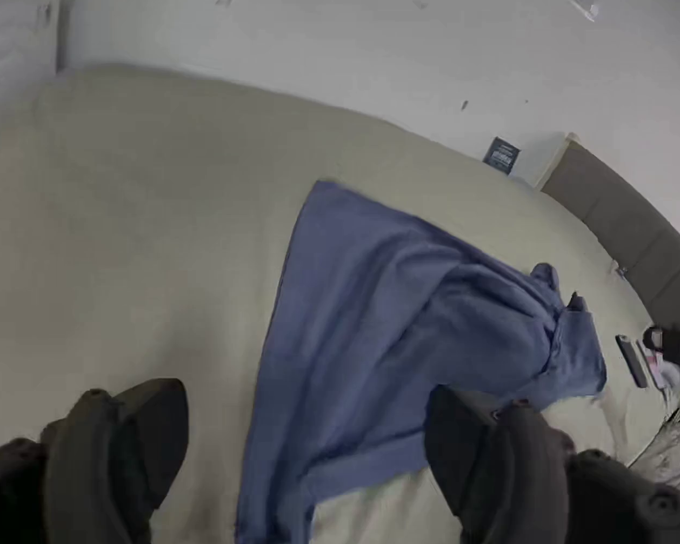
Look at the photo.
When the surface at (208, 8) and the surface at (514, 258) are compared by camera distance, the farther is the surface at (208, 8).
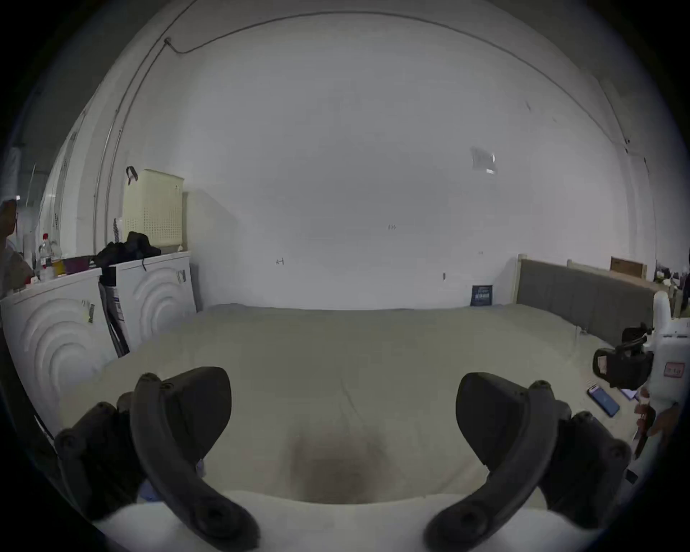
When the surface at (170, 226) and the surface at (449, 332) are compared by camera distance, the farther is the surface at (170, 226).
